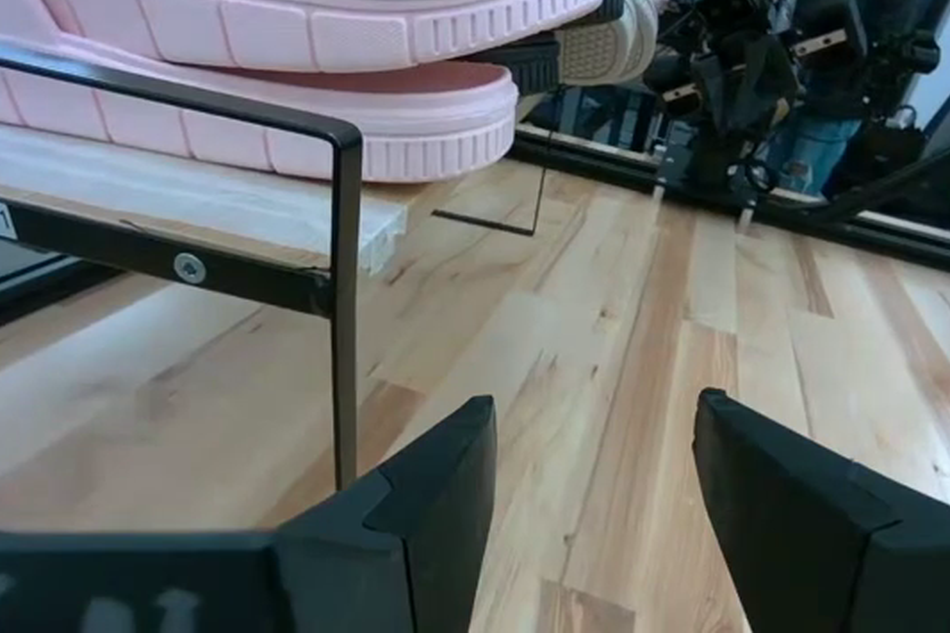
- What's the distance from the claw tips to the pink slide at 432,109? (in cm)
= 11.9
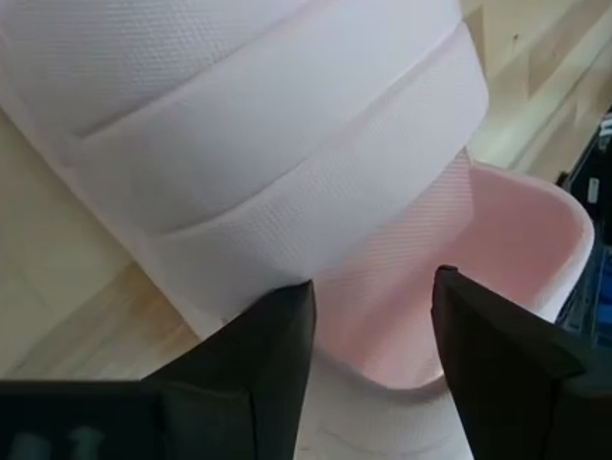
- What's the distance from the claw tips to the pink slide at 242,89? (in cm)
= 5.5
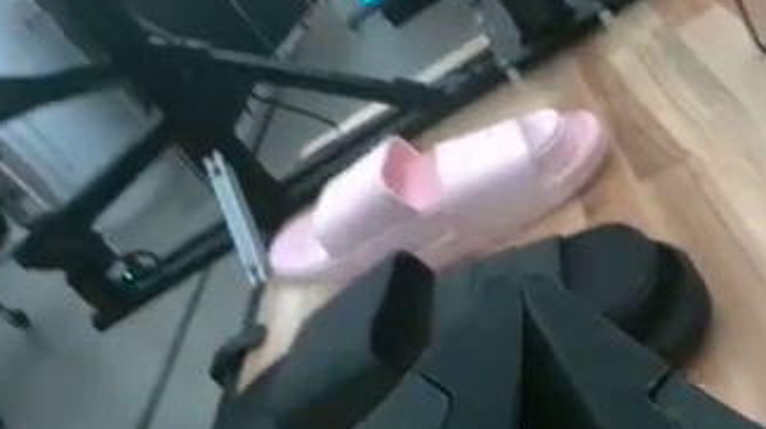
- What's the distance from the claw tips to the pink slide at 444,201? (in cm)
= 44.6
